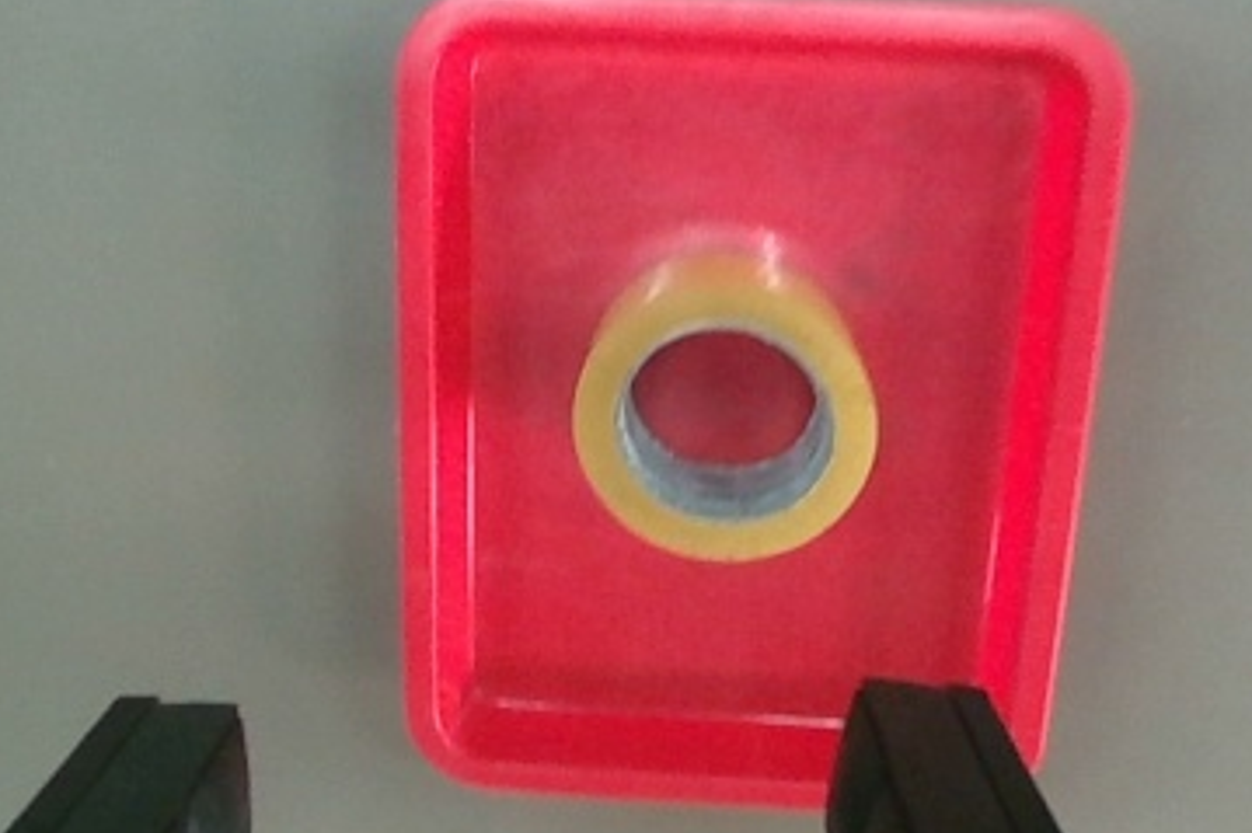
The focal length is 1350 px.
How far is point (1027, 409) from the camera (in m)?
0.53
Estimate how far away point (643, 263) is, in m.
0.54
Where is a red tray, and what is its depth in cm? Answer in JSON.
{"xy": [894, 165], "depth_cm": 52.0}
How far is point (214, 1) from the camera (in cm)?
51.8
